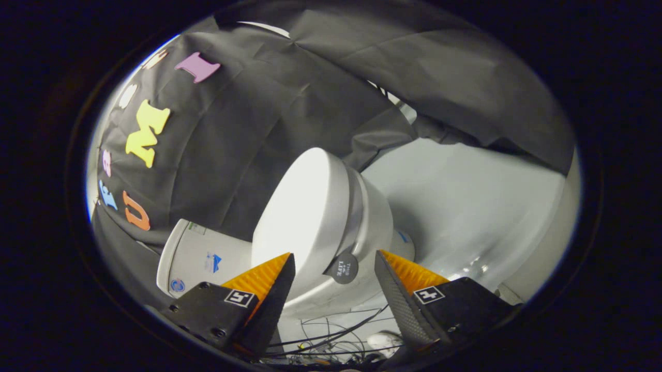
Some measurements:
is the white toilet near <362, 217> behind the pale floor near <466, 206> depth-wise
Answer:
no
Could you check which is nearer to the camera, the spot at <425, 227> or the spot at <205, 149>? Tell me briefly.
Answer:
The closer one is the spot at <425, 227>.
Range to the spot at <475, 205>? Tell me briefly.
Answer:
386 mm.
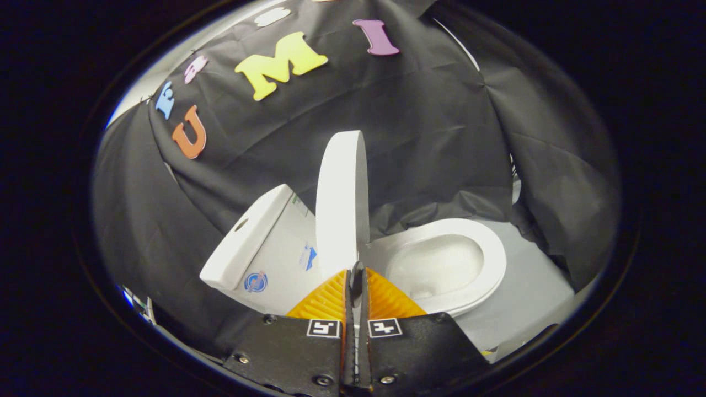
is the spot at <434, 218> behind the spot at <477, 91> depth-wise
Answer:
yes
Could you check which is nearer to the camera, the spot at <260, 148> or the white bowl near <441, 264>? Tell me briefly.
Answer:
The closer one is the white bowl near <441, 264>.
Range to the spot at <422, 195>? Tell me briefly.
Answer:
1115 mm.
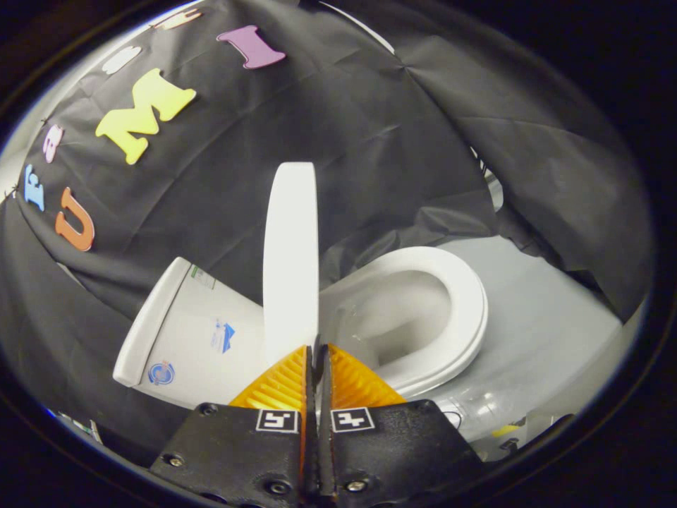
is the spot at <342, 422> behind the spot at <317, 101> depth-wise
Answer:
no
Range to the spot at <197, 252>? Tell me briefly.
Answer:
890 mm.
